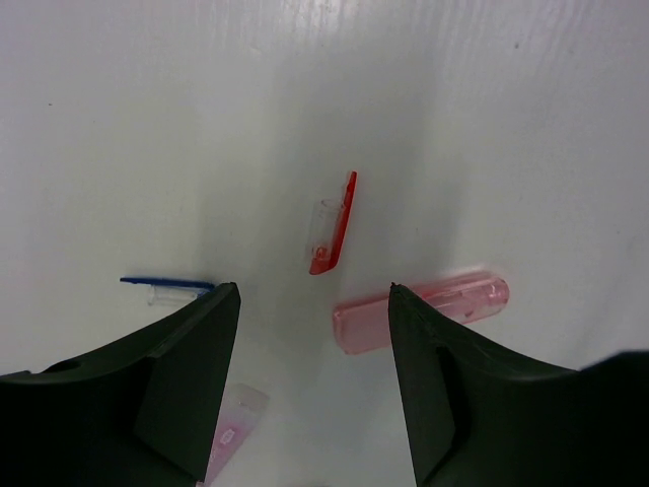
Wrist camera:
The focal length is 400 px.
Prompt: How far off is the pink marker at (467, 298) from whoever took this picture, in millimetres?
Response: 185

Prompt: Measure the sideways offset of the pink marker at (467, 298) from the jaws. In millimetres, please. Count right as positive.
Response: 72

